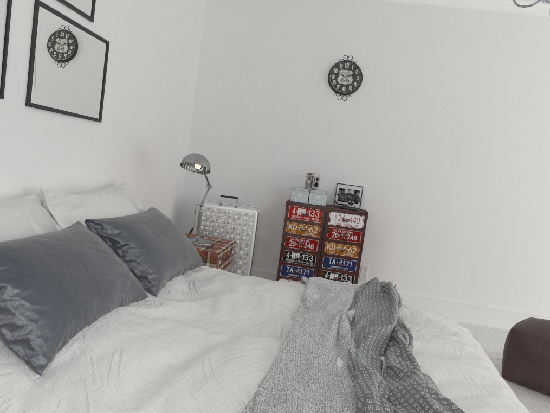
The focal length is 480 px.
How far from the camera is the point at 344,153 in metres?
4.63

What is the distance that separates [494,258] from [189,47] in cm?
346

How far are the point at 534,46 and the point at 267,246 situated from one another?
3.08 metres

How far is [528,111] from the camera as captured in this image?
14.5 feet

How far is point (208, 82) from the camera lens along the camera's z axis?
4.74 metres

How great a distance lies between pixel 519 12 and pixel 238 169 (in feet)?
9.68

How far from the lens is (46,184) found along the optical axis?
8.18 feet

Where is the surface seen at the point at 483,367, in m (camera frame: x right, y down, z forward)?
(0.87, 0.68, 2.02)

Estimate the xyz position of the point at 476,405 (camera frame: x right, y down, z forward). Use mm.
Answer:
(695, 684, 1659)

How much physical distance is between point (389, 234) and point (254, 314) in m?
2.62

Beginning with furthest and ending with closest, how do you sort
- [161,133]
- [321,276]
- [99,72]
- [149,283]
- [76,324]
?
[321,276]
[161,133]
[99,72]
[149,283]
[76,324]

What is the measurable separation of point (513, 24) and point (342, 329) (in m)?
3.69

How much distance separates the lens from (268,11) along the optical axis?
15.2ft

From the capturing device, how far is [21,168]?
227 cm

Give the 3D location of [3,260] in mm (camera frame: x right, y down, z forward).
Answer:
(-849, 168, 1503)

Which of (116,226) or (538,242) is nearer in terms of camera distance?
(116,226)

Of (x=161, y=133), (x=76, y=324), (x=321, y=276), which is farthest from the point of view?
(x=321, y=276)

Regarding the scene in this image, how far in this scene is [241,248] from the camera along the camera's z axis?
4542mm

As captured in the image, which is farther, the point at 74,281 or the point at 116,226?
the point at 116,226

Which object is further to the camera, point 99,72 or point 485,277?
point 485,277

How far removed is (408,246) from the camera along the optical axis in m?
4.62

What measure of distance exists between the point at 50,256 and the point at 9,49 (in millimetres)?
1011

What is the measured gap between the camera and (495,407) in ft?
5.41
